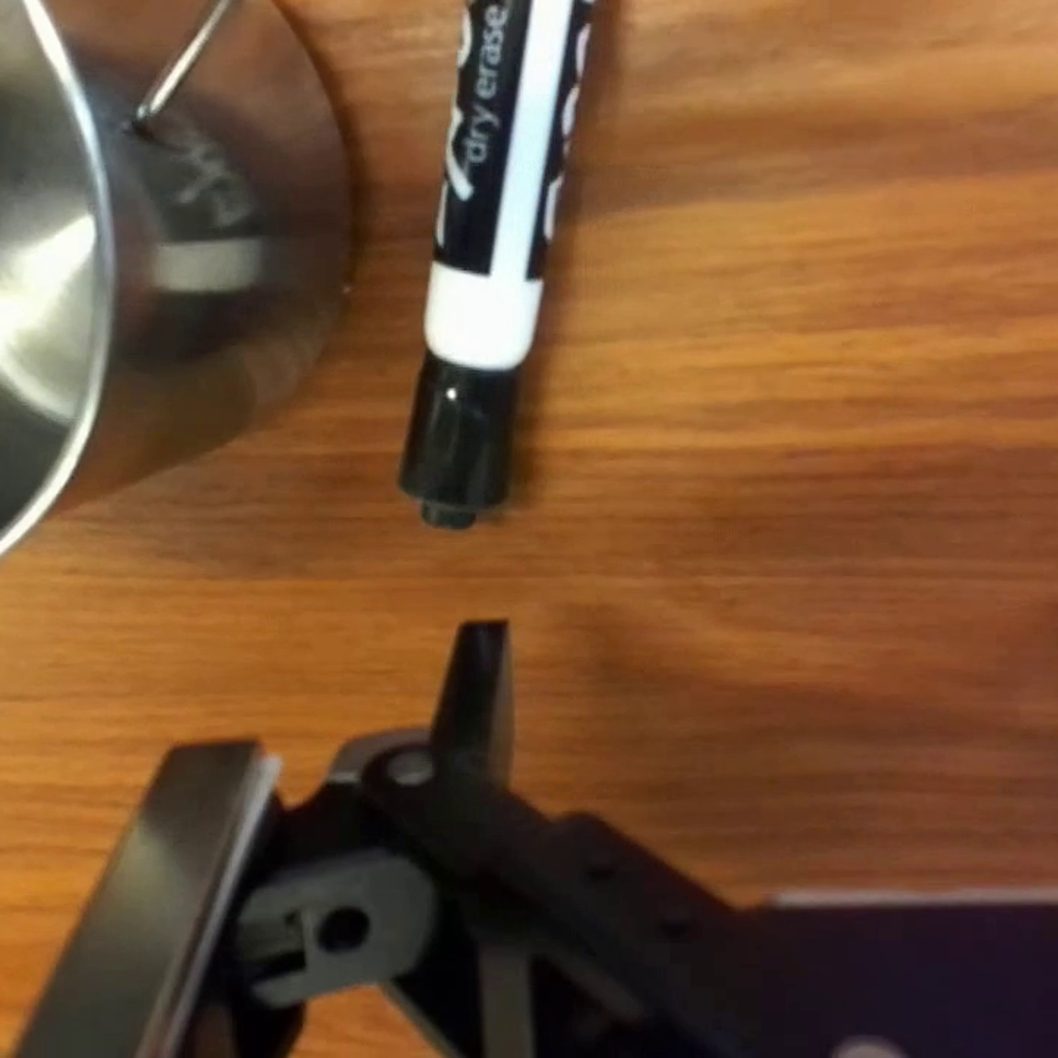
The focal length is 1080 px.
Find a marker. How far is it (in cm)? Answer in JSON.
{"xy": [479, 318], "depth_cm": 16.9}
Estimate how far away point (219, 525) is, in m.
0.208
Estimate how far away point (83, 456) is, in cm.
12.6
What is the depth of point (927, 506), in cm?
17.5
